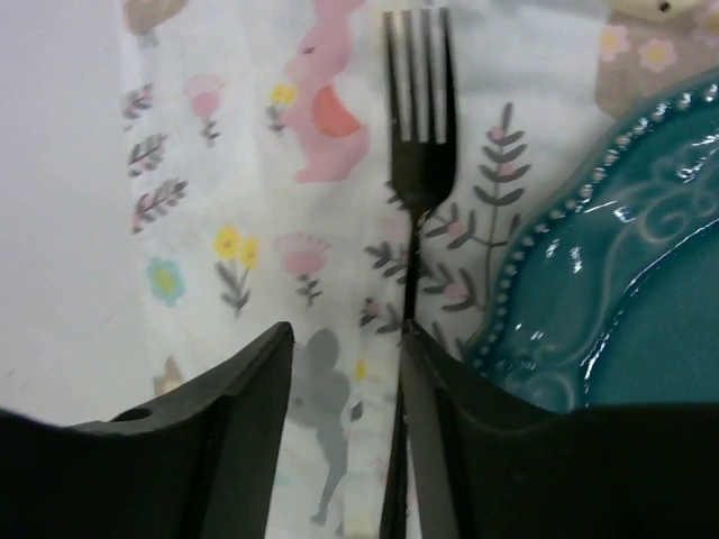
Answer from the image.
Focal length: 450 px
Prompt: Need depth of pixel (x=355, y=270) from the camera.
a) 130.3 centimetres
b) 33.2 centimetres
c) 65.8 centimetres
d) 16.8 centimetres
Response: d

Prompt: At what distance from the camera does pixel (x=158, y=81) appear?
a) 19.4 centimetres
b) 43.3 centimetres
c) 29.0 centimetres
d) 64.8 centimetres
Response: a

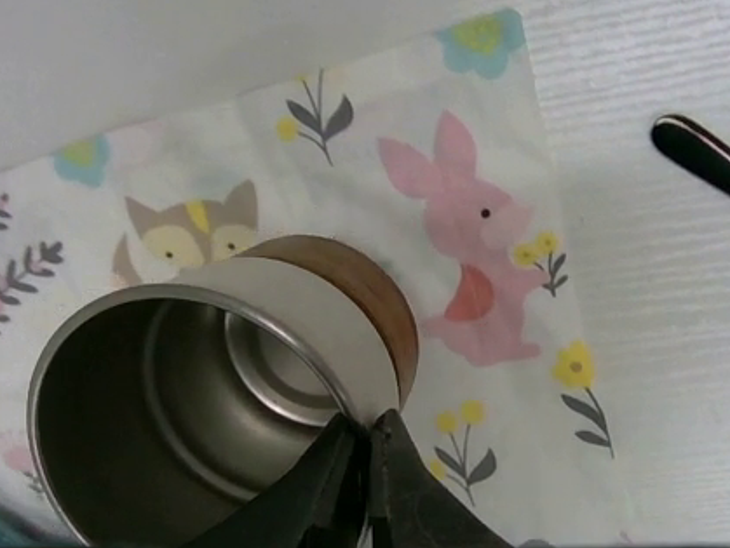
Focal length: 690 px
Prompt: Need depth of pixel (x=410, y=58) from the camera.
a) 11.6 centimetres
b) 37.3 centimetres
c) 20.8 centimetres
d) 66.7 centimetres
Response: c

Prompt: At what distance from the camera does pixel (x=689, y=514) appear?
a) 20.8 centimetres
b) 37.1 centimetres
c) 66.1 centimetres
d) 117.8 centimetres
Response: a

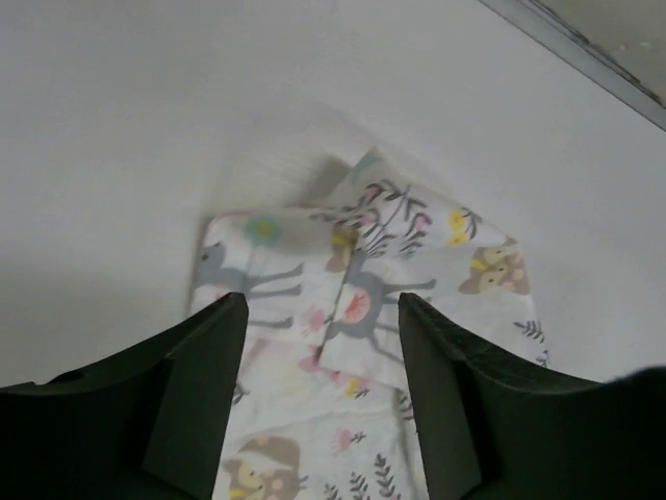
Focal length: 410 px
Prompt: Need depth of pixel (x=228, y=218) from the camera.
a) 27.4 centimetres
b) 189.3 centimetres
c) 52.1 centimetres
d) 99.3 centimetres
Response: a

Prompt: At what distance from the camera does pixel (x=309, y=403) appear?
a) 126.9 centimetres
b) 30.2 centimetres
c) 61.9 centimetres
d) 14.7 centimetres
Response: b

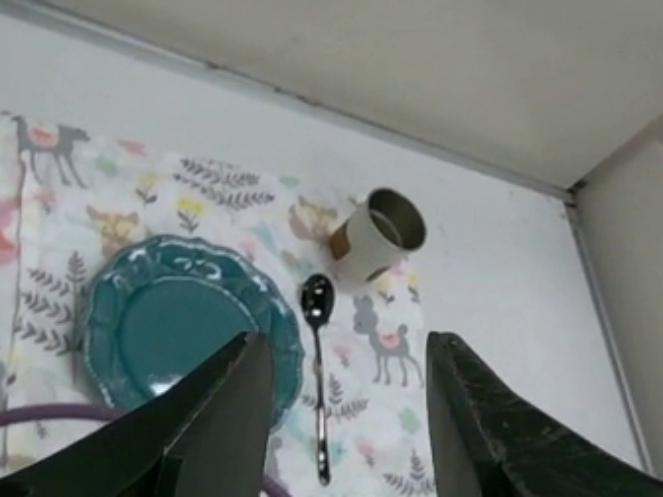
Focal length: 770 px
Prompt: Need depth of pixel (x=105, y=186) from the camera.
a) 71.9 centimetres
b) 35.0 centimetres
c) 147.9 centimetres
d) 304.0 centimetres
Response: a

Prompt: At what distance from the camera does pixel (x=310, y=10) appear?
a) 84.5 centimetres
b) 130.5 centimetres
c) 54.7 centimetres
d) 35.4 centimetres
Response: a

